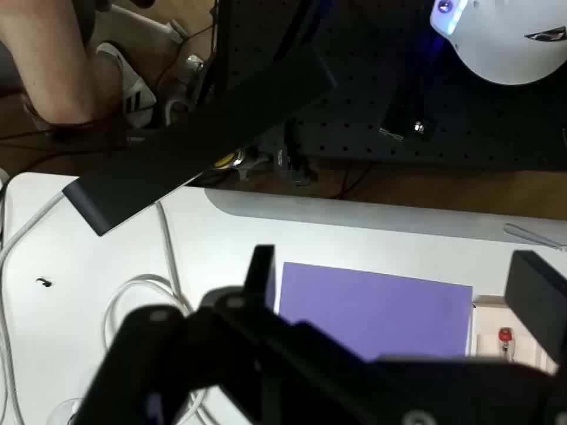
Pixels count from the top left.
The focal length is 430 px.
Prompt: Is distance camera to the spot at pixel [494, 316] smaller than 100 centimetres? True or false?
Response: True.

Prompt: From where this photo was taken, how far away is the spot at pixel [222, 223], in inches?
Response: About 24.6 inches.

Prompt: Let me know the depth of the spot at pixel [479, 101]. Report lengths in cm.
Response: Roughly 51.8 centimetres.

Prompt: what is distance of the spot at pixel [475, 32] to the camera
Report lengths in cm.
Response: It's about 42.6 centimetres away.

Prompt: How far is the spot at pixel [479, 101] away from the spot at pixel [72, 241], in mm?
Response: That's roughly 605 millimetres.

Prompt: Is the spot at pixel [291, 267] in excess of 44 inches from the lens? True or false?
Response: False.

